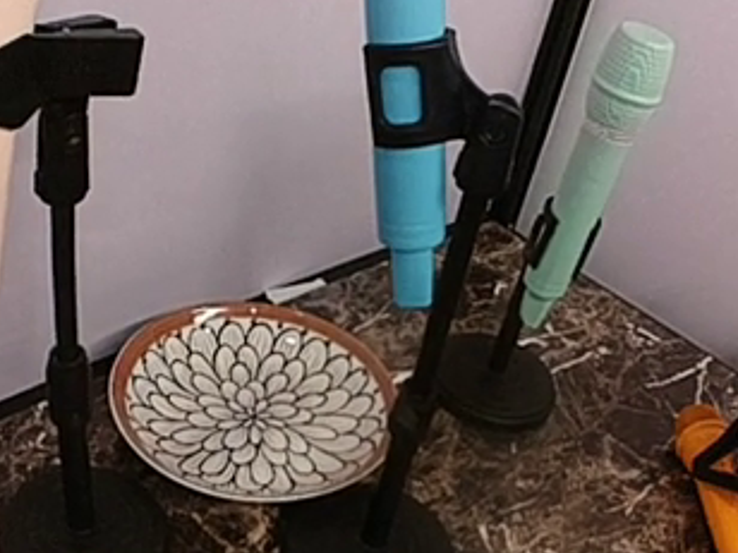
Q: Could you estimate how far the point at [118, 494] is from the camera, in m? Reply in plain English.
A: From where the picture was taken, the point at [118, 494] is about 0.49 m away.
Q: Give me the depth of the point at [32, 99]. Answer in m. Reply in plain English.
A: Seen from the camera, the point at [32, 99] lies at a depth of 0.29 m.
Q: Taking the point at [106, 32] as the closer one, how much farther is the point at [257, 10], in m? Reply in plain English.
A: Along the viewing axis, the point at [257, 10] lies beyond the point at [106, 32] by 0.27 m.
